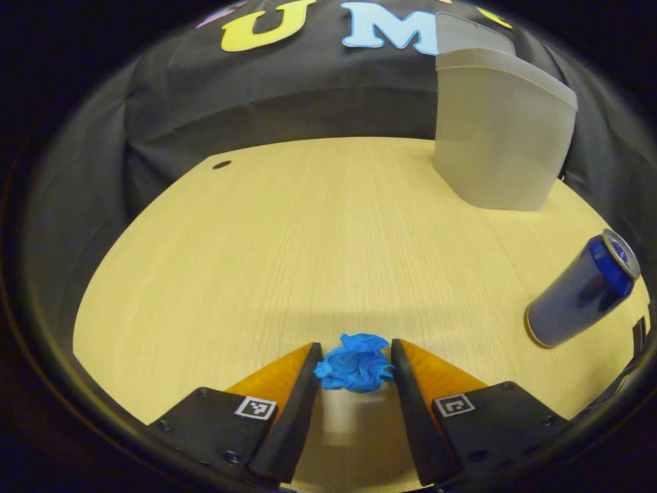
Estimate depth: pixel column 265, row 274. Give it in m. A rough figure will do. 0.21 meters
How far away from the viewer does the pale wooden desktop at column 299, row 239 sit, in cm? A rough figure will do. 24 centimeters
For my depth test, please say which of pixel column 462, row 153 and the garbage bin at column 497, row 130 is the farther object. pixel column 462, row 153
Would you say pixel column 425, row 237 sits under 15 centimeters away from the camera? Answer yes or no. no
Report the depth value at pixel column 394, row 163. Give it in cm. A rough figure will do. 40 centimeters
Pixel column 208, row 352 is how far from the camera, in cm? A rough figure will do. 14 centimeters
